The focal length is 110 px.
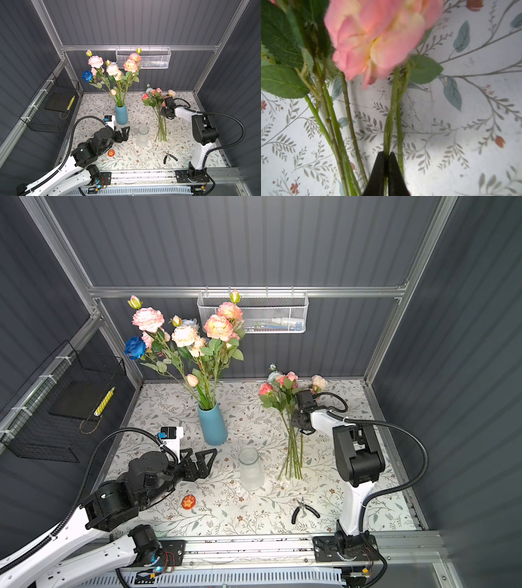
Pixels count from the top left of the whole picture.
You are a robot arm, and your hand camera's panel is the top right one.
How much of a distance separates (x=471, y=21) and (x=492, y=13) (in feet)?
0.065

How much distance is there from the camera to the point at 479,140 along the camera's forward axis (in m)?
0.113

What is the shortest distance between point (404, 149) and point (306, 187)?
132mm

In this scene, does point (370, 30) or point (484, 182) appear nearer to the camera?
point (370, 30)

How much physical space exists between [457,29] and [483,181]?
5.67 inches

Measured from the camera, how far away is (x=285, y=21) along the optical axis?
0.078m

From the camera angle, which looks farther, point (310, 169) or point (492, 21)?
point (310, 169)

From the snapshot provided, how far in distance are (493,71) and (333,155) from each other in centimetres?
19.4

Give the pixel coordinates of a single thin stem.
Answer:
(388,129)

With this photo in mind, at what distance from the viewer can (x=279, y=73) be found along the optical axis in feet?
0.380

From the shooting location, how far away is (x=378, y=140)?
0.409 feet

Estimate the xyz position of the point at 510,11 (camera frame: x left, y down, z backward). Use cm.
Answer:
(-11.7, -8.0, -11.2)

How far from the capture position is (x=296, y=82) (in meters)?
0.122

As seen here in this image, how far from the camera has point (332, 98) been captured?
0.131 metres

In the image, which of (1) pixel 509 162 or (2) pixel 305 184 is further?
(2) pixel 305 184

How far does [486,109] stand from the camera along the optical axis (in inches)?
4.42

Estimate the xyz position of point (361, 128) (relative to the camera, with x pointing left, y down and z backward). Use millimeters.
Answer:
(36, 33, -128)

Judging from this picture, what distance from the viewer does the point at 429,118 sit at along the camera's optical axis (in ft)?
0.390
